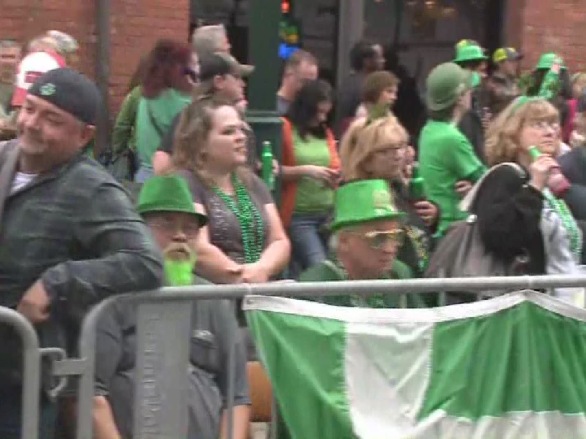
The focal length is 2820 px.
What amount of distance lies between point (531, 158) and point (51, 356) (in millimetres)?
4738

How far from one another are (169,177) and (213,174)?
2.17 m

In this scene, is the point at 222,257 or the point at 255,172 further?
the point at 255,172

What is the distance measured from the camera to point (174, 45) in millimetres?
16174

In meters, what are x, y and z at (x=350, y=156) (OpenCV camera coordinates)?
(0.29, -0.32, 14.23)

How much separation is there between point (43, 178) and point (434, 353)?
6.88 feet

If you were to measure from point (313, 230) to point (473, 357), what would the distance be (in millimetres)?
7246

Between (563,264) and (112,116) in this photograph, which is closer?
(563,264)

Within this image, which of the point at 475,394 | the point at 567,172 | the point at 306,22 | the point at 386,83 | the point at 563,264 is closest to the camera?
the point at 475,394

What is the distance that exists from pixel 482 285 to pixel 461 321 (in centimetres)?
15

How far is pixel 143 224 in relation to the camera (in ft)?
29.5

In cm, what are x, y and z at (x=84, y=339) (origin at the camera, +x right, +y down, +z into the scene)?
(-65, 38, 888)

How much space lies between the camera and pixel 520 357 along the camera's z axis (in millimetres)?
10568

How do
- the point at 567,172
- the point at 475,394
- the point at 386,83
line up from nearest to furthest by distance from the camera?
the point at 475,394
the point at 567,172
the point at 386,83

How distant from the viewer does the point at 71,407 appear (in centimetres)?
920

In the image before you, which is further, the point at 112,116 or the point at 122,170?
the point at 112,116

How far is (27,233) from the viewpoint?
8768 millimetres

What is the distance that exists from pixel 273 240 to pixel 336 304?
7.77 ft

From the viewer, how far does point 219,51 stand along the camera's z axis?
16767 millimetres

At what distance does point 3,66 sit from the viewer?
18.7m

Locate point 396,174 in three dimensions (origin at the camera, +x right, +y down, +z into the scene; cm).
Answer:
(52, -23, 1426)

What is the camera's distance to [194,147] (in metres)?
12.2

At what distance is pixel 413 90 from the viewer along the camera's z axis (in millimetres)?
26154
